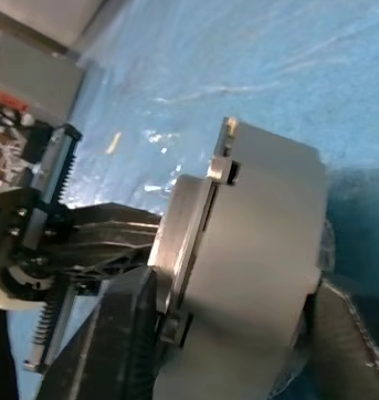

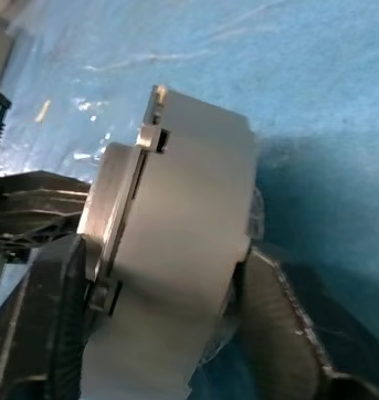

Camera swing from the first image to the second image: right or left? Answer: right
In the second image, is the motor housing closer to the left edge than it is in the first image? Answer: yes
